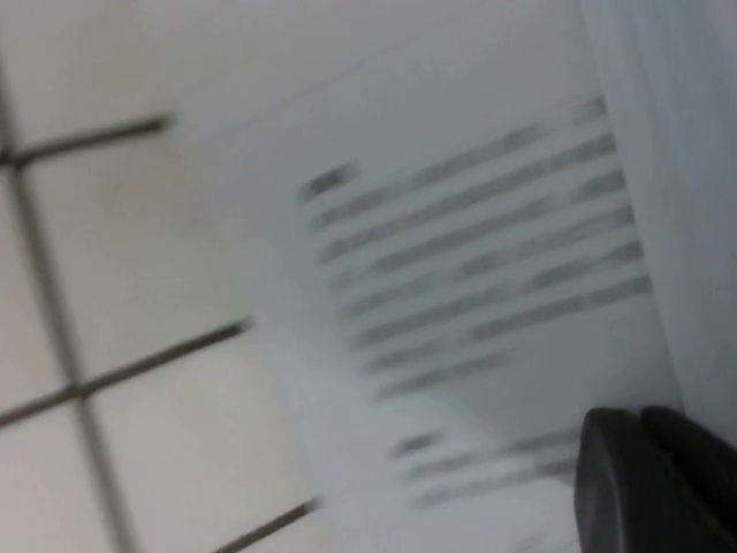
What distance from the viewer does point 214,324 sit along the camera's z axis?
151mm

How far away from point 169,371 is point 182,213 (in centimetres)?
3.4

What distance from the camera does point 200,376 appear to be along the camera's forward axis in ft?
0.492

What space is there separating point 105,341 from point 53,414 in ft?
0.055

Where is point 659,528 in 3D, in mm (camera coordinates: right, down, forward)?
(32, 27, 77)

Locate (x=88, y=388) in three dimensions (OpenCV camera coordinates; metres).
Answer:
(-0.055, 0.021, 0.140)

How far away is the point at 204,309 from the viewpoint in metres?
0.150

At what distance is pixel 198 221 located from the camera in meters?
0.150

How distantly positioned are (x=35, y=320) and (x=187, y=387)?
1.29 inches

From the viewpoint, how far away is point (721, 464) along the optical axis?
0.091 metres

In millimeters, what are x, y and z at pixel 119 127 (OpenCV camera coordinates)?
(-50, -32, 142)

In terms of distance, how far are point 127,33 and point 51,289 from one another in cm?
5.4

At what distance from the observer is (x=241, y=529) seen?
15.4 cm

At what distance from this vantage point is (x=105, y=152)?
0.141m

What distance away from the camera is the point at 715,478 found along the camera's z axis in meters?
0.089

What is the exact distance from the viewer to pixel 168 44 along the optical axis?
0.475ft

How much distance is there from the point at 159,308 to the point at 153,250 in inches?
0.48
